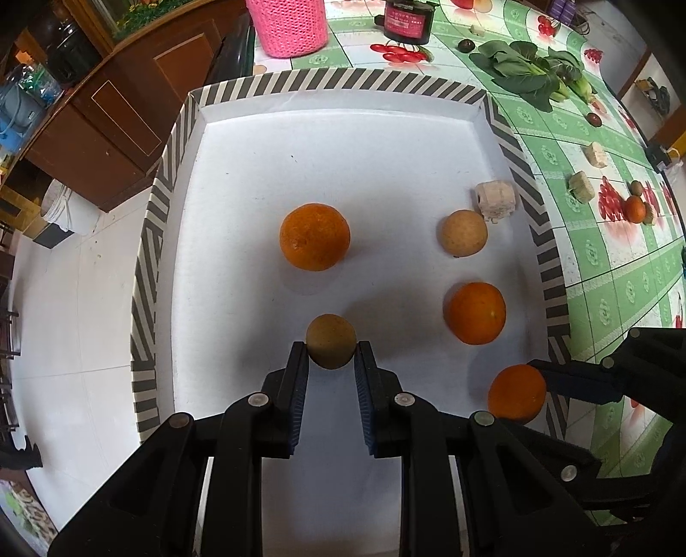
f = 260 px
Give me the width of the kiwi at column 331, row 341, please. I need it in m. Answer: 0.023 meters.
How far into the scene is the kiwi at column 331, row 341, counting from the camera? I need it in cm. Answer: 11.0 centimeters.
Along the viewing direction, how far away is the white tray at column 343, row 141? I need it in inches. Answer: 6.3 inches.
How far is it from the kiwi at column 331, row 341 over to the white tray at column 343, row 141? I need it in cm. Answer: 12.9 centimeters.
